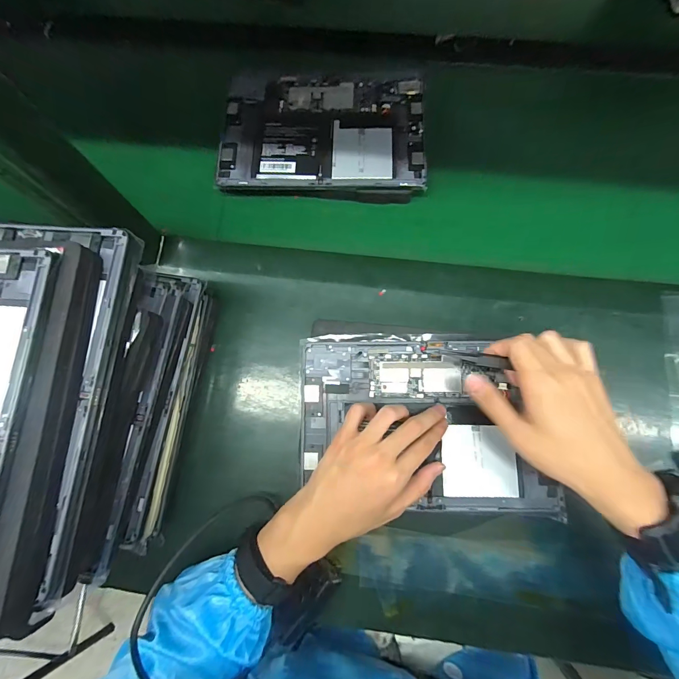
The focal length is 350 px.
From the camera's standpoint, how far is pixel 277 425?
1.248 ft

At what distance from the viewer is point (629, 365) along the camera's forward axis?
38.8 centimetres

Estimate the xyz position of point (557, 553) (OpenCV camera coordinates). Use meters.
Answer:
(0.271, 0.266, 0.436)

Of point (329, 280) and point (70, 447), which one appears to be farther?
point (329, 280)

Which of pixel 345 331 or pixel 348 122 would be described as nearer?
pixel 345 331

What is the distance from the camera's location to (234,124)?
454 mm

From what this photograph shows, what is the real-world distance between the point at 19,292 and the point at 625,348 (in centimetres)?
56.3

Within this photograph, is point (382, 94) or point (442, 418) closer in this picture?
point (442, 418)

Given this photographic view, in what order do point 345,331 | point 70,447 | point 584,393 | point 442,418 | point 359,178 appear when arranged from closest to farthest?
point 70,447 < point 584,393 < point 442,418 < point 345,331 < point 359,178

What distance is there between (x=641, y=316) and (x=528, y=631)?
0.37 m

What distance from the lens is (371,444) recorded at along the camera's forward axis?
30.1 centimetres

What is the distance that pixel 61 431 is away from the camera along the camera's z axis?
0.23 m

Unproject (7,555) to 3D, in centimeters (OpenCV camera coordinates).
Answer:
(-19.3, 12.6, 20.3)

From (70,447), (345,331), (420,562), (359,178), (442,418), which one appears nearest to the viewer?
(70,447)

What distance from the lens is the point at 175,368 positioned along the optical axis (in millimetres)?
342

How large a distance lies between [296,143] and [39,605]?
0.49 meters

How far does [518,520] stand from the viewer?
48.1cm

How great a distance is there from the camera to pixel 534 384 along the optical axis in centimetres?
28.2

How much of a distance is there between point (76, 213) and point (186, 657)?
39.9cm

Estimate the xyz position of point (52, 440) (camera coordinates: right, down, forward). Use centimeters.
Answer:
(-18.6, 6.5, 22.7)

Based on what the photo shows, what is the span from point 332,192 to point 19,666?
1685 mm

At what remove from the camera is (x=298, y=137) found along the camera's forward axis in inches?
17.41

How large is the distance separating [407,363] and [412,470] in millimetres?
109
